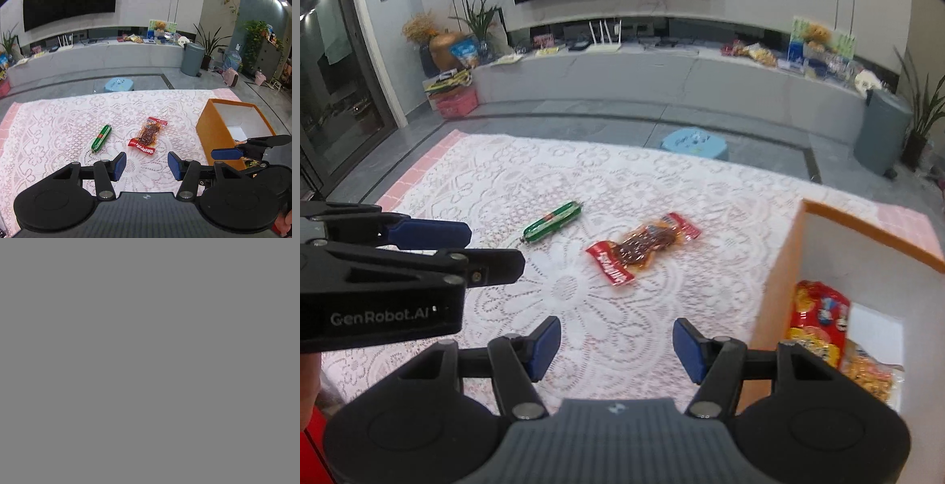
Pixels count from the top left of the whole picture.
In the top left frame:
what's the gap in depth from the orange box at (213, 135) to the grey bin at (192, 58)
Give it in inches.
44.1
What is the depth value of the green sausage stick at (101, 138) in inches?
12.2
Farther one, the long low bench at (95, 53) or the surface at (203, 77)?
surface at (203, 77)
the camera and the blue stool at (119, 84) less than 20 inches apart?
no
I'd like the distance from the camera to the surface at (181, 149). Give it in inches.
12.9
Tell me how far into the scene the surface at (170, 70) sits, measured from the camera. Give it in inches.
63.0
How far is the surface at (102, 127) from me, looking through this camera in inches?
13.7
